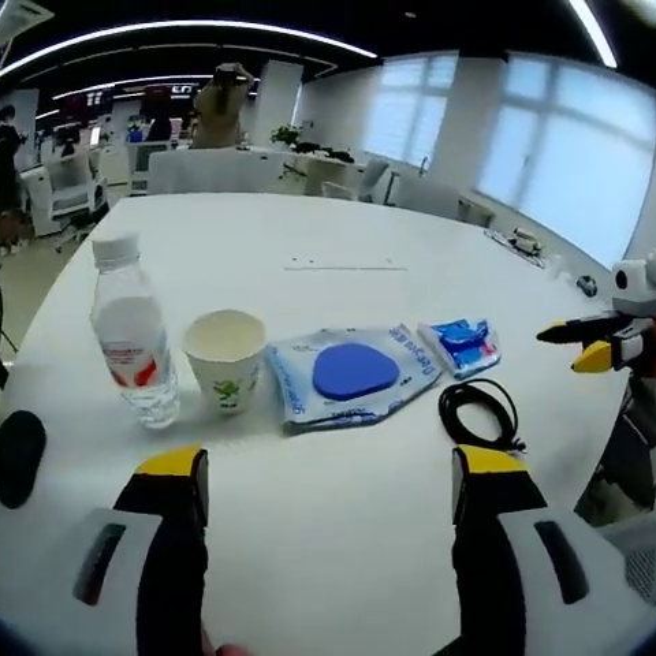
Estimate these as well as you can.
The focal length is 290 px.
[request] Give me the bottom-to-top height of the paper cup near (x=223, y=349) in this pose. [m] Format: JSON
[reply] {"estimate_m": 0.081}
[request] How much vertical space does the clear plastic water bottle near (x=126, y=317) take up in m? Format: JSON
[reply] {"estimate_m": 0.169}
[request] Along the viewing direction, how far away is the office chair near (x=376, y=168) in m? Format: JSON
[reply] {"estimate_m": 2.420}
